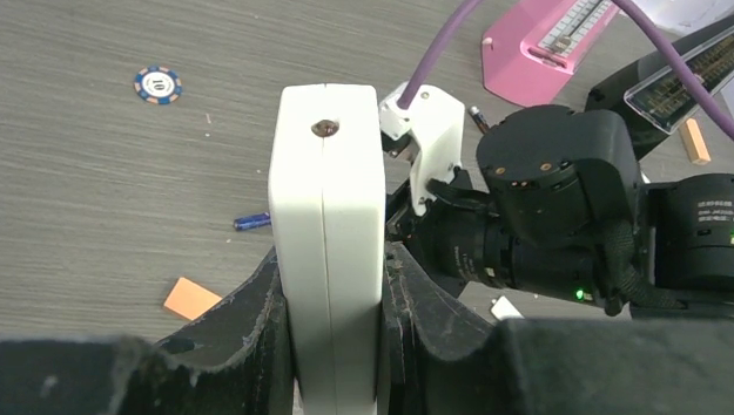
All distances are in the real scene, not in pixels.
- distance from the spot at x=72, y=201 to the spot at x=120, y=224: 0.040 metres.
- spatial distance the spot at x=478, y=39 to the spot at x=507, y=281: 0.453 metres.
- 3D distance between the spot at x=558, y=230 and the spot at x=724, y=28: 0.474 metres.
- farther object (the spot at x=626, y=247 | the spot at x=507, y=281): The spot at x=507, y=281.
